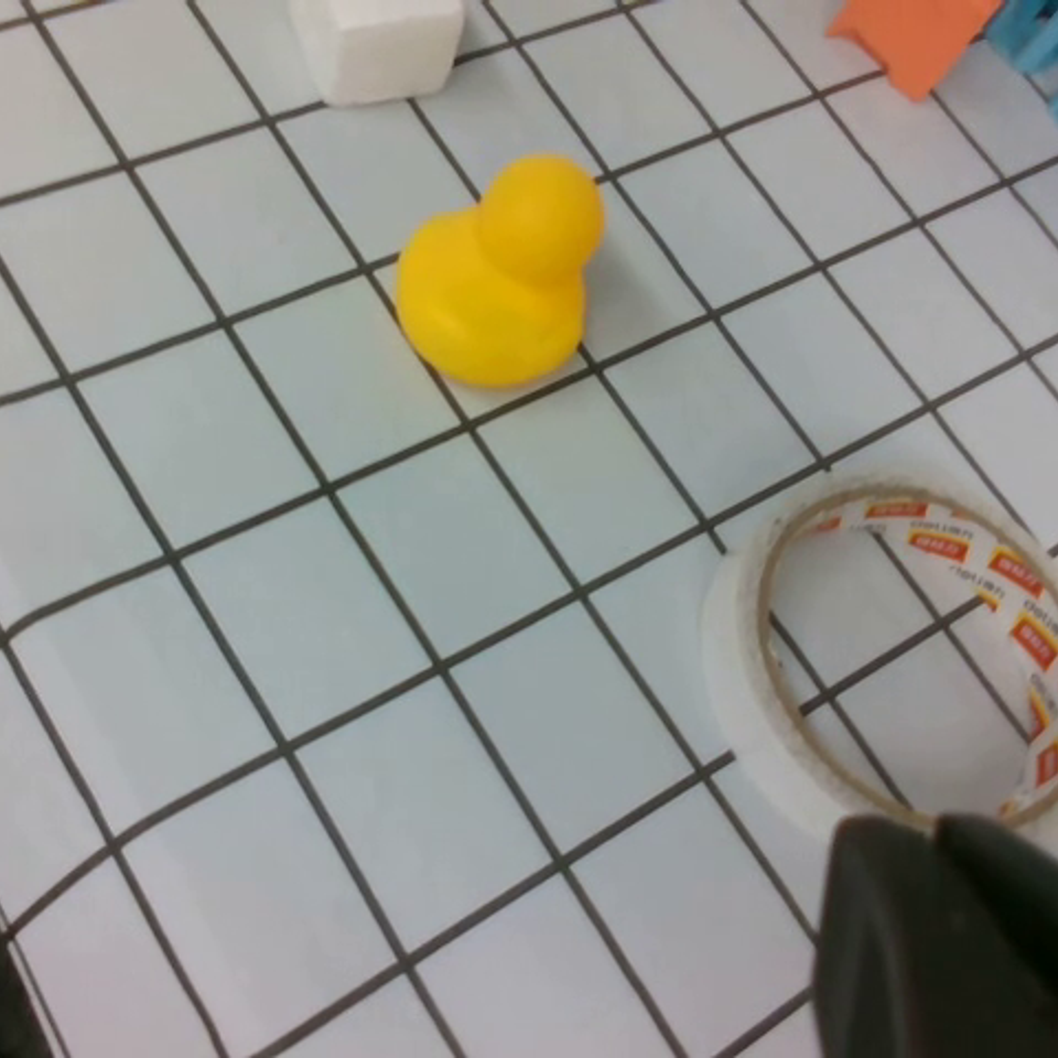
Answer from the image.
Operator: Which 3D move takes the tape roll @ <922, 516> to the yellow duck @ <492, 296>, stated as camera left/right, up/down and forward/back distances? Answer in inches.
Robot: Left by 4.2in; up by 2.0in; back by 0.8in.
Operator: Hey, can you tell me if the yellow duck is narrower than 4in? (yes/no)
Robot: Yes.
